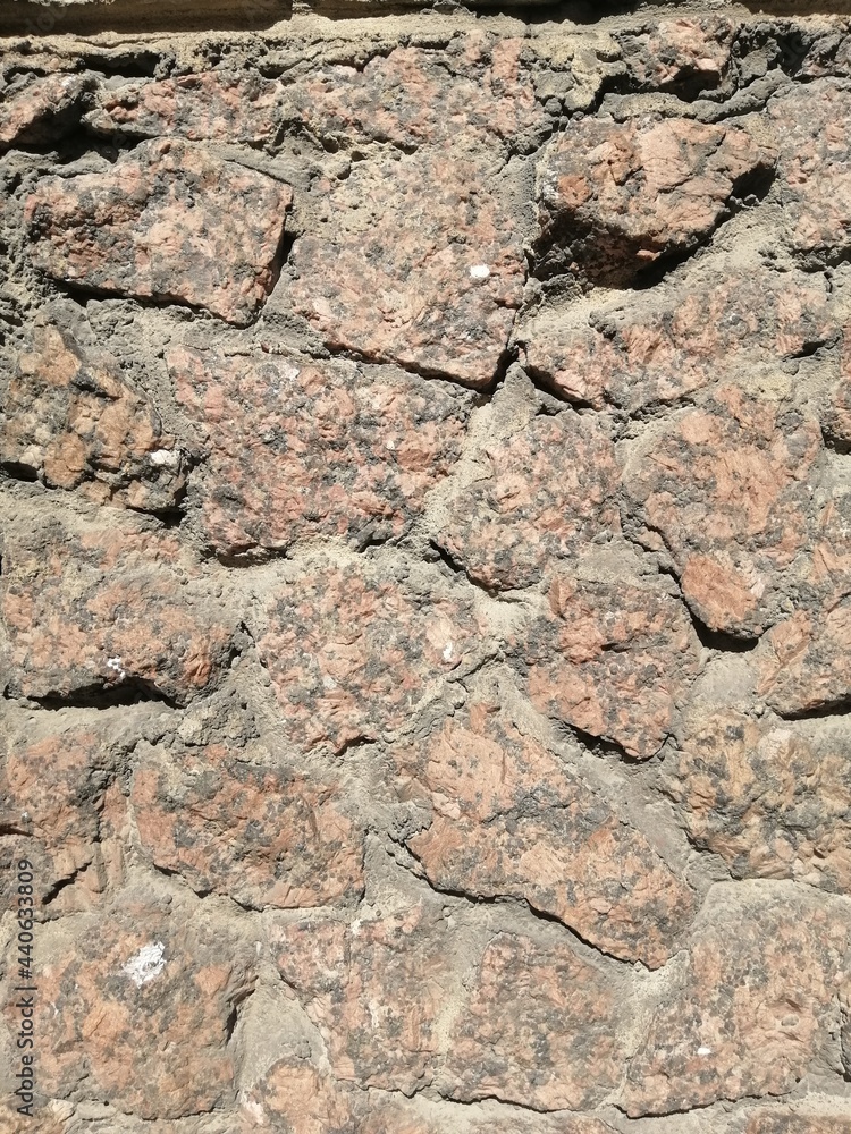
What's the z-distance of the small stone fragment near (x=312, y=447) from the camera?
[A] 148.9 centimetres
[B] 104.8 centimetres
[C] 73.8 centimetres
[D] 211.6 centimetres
B
